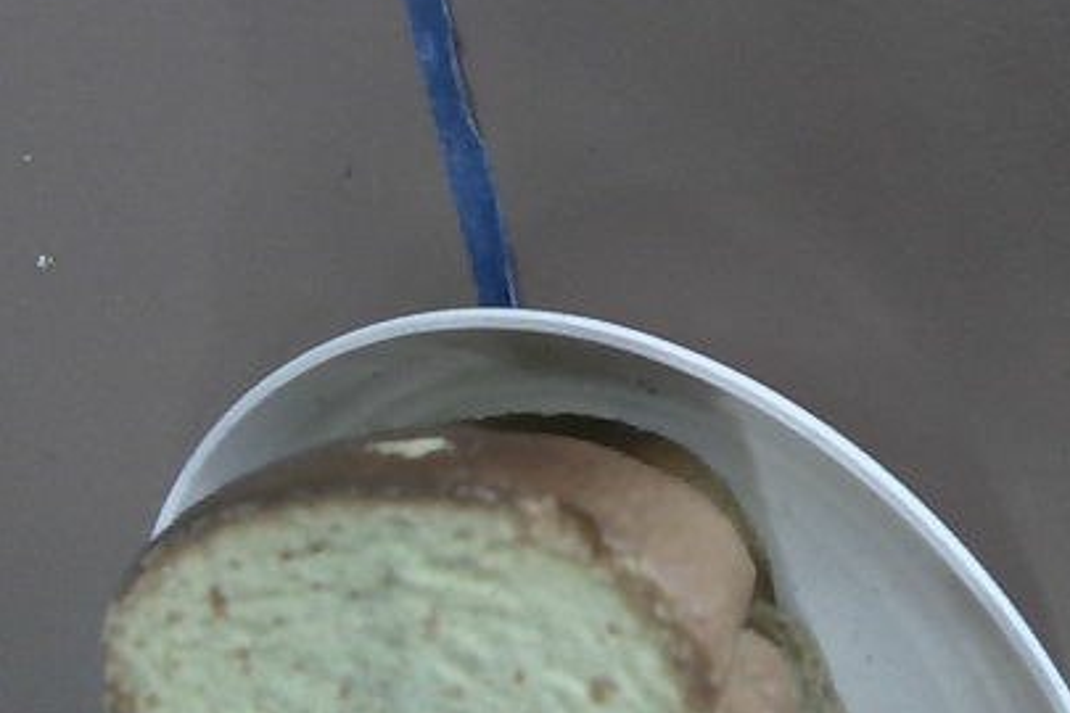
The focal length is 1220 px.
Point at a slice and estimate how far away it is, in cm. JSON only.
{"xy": [453, 656], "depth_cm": 17.3}
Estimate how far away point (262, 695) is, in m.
0.185
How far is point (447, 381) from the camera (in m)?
0.227
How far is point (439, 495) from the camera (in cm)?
17.3
